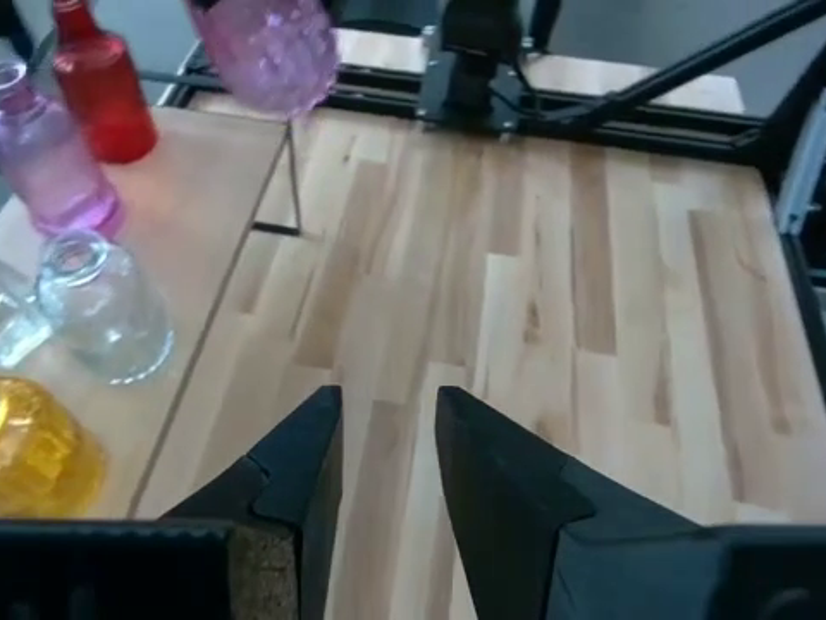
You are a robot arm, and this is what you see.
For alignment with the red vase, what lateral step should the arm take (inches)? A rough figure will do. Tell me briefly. Around 8 in to the left.
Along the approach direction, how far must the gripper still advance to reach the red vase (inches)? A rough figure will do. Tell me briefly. I'd say 14 in.
